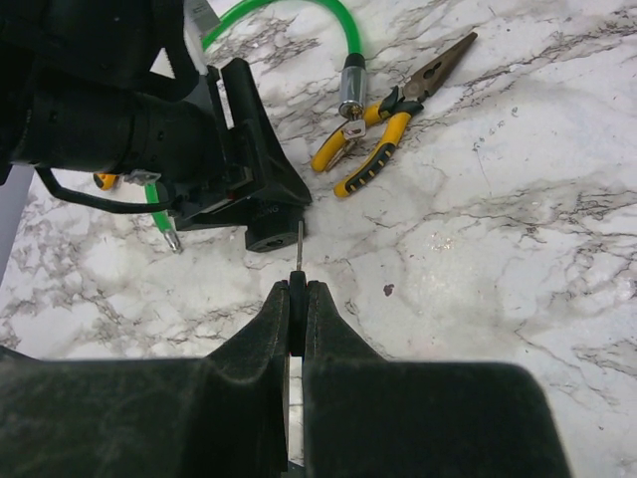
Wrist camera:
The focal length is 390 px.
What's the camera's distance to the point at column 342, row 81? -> 322 mm, roughly.
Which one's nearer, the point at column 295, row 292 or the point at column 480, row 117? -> It looks like the point at column 295, row 292 is nearer.
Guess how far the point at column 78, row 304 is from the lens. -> Somewhere near 494 mm.
